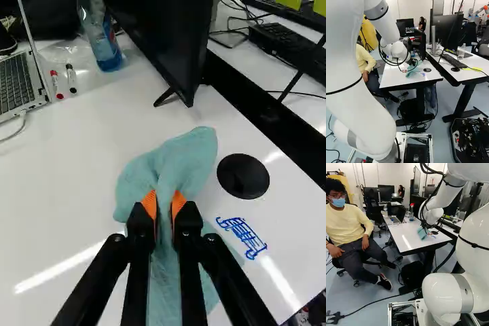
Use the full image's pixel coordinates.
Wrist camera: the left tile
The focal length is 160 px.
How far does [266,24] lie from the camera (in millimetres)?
477

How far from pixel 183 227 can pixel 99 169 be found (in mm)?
234

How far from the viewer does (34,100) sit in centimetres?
40.4

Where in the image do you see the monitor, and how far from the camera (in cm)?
(167,40), 28.2 cm

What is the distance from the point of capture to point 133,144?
1.100 ft

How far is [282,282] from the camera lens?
0.21m

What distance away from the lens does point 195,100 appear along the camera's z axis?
38.7 cm

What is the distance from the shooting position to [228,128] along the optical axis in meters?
0.34

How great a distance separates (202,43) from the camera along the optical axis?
23.3 centimetres

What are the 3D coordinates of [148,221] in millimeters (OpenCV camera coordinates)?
(-11, 44, 122)

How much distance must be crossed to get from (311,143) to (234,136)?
150mm

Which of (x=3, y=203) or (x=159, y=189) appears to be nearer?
(x=159, y=189)

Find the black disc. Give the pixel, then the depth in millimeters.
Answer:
(243,175), 284 millimeters

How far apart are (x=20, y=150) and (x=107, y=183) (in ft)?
0.73

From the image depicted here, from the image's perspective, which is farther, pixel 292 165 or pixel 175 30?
pixel 292 165

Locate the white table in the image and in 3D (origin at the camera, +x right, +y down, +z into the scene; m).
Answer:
(61, 184), at (-0.189, 0.040, 0.299)

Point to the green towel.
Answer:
[178,159]

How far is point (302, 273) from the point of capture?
0.686 feet

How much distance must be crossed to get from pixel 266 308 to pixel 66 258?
0.864ft

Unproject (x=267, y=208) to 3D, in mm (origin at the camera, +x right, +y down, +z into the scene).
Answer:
(167, 72, 256)

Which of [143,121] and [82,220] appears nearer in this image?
[82,220]
